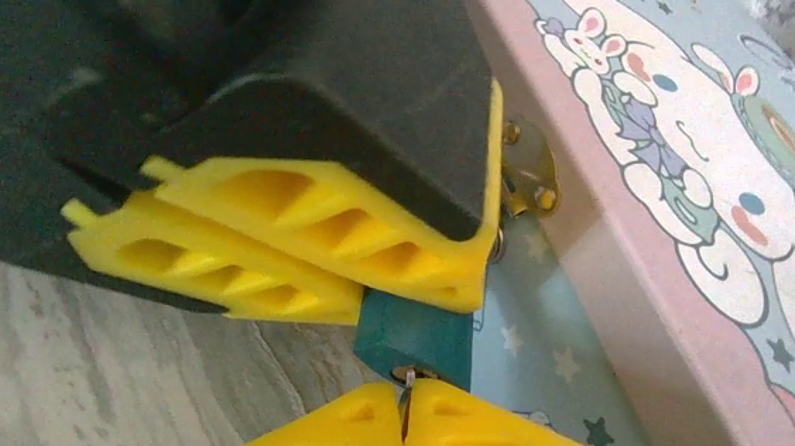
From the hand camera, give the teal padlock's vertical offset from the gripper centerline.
Up by 0.018 m
